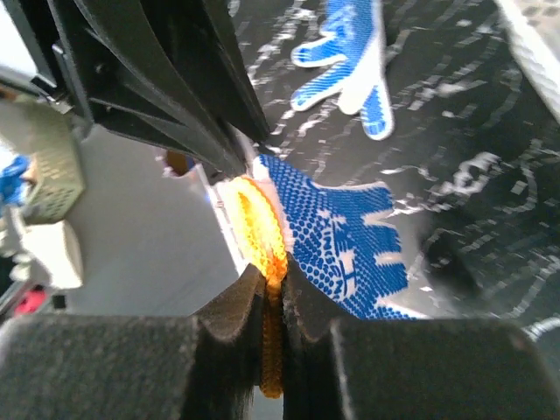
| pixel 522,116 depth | 11.2 inches |
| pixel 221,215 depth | 18.3 inches |
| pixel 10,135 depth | 25.5 inches |
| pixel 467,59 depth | 12.5 inches |
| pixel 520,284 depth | 10.6 inches |
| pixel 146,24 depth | 4.8 inches |
